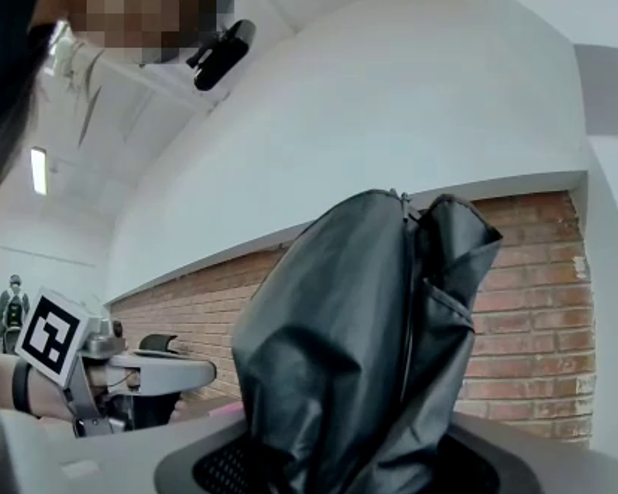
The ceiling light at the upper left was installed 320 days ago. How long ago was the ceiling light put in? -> The ceiling light was installed 320 days ago.
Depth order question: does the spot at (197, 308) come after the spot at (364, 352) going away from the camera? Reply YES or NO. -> YES.
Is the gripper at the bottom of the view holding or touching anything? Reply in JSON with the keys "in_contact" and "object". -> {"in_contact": true, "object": "black, shiny, creased item"}
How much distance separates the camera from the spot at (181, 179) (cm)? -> 158.3
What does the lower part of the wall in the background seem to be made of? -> Reddish-brown bricks
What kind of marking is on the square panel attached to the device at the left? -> It has a blocky black-and-white pattern, like a printed tracking marker.
